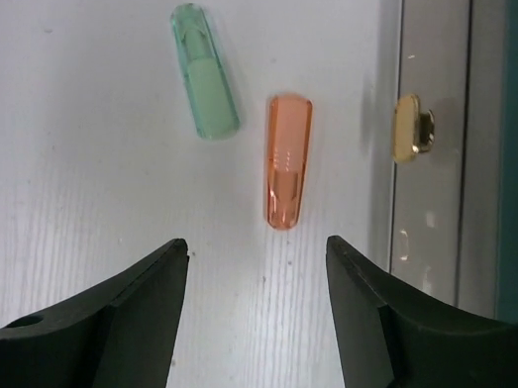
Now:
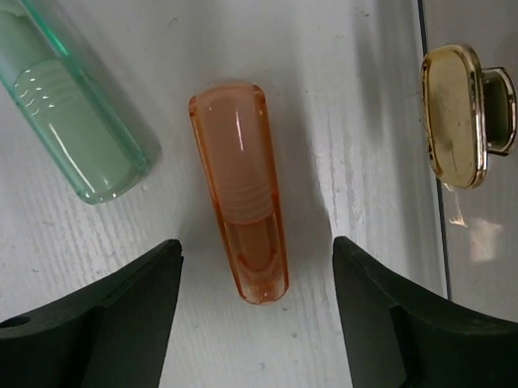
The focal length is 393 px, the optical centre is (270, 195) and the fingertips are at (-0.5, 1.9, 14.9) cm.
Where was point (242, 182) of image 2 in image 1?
[288, 150]
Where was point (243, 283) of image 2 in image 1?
[271, 210]
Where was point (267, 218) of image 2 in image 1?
[296, 174]
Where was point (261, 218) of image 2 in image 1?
[293, 173]
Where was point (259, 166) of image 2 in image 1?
[300, 145]
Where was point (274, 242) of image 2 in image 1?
[296, 190]
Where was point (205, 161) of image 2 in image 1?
[270, 132]
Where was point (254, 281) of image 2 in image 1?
[277, 210]
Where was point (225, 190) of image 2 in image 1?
[278, 151]
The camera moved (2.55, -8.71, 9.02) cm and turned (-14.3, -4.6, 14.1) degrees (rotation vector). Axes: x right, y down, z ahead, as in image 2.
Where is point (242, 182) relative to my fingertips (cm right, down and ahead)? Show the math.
Match in image 1: (288, 150)
Lens distortion: small
With the camera's turn undone = (288, 150) rotated by (14.3, 4.6, -14.1) degrees = (297, 38)
Shift in y = 38 - 182 = -144 px
Pixels from centre = 38 - 195 = -157 px
Depth = (focal length * move down - pixels from centre * move ahead) / shift = (393 * (-8.71) - (-157) * 9.02) / (-144) = (-3423.03 - (-1416.14)) / (-144) = -2006.89 / (-144) = 13.9 cm
Right of the camera = (x - centre x) * depth / focal length = (242 - 270) * 13.9 / 393 = -1.0 cm
Down from the camera = (y - centre y) * depth / focal length = (182 - 195) * 13.9 / 393 = -0.5 cm
From the fingertips = (right, down, depth) - fingertips = (-1.0, -0.5, 13.9) - (-0.5, 1.9, 14.9) = (-0.5, -2.4, -1.0) cm
If I closed now, would that point be between the fingertips? no
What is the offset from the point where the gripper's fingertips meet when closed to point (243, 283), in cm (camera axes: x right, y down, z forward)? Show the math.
Match in image 1: (271, 210)
Lens distortion: small
With the camera's turn undone = (271, 210) rotated by (14.3, 4.6, -14.1) degrees = (294, 107)
Shift in y = 107 - 283 = -176 px
Pixels from centre = 107 - 195 = -88 px
Depth = (focal length * move down - pixels from centre * move ahead) / shift = (393 * (-8.71) - (-88) * 9.02) / (-176) = (-3423.03 - (-793.76)) / (-176) = -2629.27 / (-176) = 14.9 cm
Right of the camera = (x - centre x) * depth / focal length = (243 - 270) * 14.9 / 393 = -1.0 cm
Down from the camera = (y - centre y) * depth / focal length = (283 - 195) * 14.9 / 393 = 3.3 cm
From the fingertips = (right, down, depth) - fingertips = (-1.0, 3.3, 14.9) - (-0.5, 1.9, 14.9) = (-0.5, 1.4, 0.0) cm
If I closed now, would that point be between the fingertips? yes
